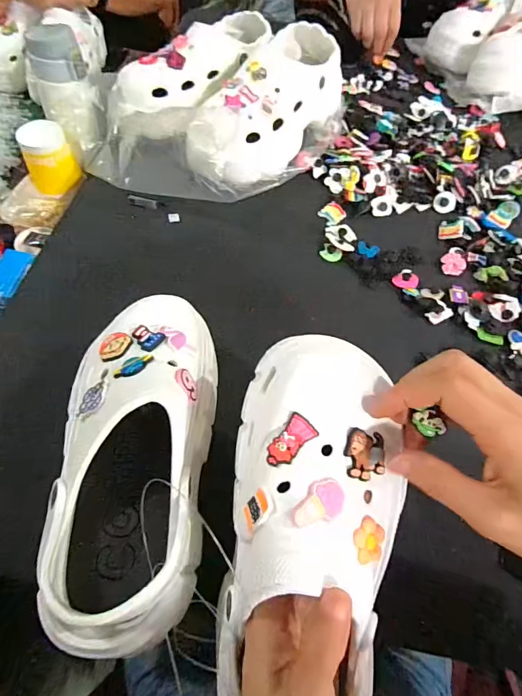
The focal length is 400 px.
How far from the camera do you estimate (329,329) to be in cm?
43.4

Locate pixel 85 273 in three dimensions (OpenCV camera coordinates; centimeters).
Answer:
(-18.4, -7.8, 42.2)

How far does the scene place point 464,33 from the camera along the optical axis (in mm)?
658

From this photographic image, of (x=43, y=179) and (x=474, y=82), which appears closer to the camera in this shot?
(x=43, y=179)

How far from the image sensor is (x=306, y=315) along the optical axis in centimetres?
44.1

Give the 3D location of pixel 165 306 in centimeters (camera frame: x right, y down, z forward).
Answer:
(-7.9, -3.4, 33.4)

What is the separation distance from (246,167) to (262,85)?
0.101m

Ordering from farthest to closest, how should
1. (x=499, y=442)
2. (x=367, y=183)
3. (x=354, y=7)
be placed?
(x=354, y=7)
(x=367, y=183)
(x=499, y=442)

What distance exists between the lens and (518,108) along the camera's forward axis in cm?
64.0

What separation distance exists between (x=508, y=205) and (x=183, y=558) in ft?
1.888

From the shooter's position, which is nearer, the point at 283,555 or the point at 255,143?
the point at 283,555

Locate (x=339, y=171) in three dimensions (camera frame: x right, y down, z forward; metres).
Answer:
(0.104, -0.235, 0.538)

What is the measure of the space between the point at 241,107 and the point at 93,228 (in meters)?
0.233

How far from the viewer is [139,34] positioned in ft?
3.346

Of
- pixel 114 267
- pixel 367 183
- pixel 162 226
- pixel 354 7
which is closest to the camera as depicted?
pixel 114 267

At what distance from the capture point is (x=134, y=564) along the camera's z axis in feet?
0.832

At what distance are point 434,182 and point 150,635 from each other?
574 millimetres

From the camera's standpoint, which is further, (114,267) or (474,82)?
(474,82)

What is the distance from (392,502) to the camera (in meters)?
0.237

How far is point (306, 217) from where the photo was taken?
510 mm

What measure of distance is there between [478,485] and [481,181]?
0.489 m

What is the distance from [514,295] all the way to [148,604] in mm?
464

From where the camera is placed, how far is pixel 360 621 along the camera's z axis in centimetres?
22.1
